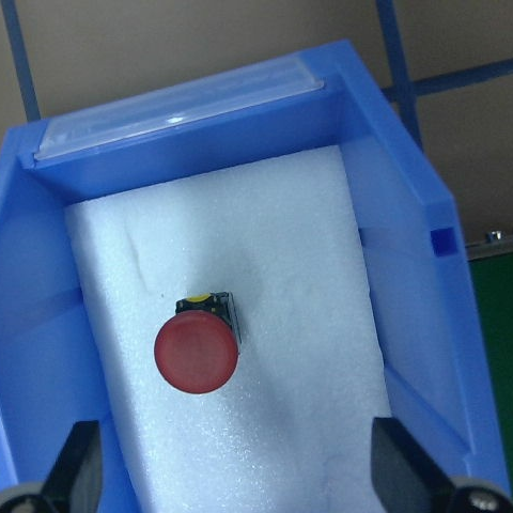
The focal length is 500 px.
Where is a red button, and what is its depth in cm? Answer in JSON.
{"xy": [197, 350], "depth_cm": 22.1}
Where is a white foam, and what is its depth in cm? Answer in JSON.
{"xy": [263, 232], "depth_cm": 29.1}
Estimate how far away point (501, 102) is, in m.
0.302
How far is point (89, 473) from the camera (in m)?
0.133
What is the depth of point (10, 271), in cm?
23.8
